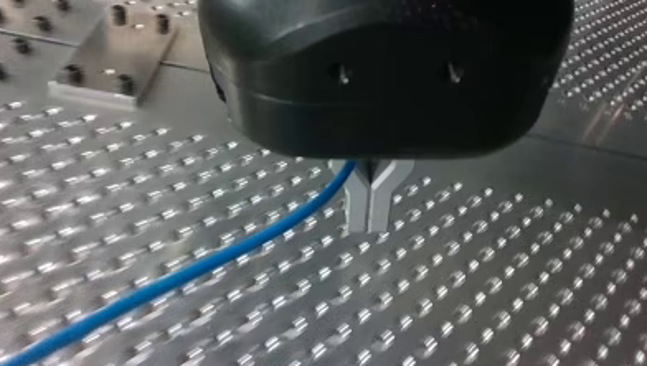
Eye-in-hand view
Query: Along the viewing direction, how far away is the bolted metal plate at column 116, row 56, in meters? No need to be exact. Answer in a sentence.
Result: The bolted metal plate at column 116, row 56 is at a depth of 0.33 meters.
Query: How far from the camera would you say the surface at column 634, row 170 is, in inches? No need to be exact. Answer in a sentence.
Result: Measured from the camera, the surface at column 634, row 170 is 14 inches away.
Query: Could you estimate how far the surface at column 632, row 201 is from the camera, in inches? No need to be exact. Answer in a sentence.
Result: Seen from the camera, the surface at column 632, row 201 lies at a depth of 13 inches.
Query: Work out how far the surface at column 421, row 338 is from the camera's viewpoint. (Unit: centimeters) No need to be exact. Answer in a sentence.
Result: The surface at column 421, row 338 sits 23 centimeters from the camera.
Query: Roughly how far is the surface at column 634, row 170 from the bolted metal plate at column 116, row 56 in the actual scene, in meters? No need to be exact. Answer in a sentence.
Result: The direct distance between the surface at column 634, row 170 and the bolted metal plate at column 116, row 56 works out to 0.37 meters.
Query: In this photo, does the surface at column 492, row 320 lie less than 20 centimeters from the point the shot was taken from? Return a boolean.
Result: false
